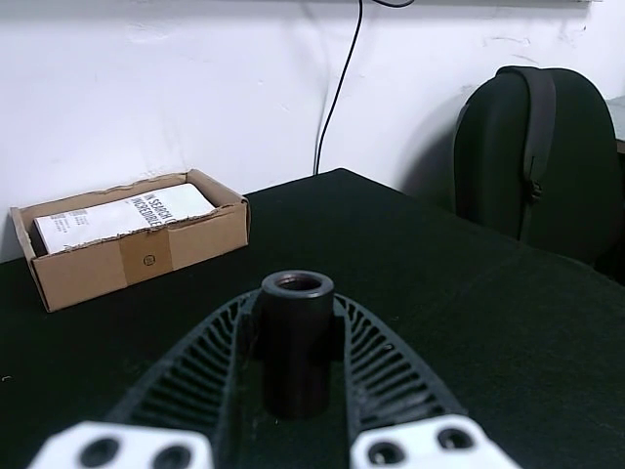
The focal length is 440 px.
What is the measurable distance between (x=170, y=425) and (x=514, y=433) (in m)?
0.250

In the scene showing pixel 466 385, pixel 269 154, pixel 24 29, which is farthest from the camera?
pixel 269 154

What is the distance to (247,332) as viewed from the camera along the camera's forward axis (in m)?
0.116

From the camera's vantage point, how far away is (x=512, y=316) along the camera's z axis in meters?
0.367

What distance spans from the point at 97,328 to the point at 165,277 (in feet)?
0.252

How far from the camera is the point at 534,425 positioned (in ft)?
0.896

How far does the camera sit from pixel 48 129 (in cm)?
41.3

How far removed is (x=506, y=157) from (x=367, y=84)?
0.231m

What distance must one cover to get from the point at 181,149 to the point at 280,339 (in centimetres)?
43.6

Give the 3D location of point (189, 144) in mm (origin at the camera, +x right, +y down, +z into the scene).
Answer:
(-155, -105, 512)

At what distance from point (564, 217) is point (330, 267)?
51.2 cm

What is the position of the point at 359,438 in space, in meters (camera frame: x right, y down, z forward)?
(0.006, 0.036, 0.077)

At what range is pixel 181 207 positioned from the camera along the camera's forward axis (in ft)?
1.473

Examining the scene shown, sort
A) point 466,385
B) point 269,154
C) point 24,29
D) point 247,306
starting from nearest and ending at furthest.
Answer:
point 247,306 < point 466,385 < point 24,29 < point 269,154

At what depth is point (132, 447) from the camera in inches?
2.84

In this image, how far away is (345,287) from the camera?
0.397 m

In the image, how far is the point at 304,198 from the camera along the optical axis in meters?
0.571

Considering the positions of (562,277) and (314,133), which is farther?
(314,133)

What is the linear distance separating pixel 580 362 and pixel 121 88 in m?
0.475

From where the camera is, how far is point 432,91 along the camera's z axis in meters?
0.713

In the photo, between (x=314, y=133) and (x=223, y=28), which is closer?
(x=223, y=28)

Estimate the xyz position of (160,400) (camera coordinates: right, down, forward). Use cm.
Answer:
(-3.2, 3.3, 8.7)
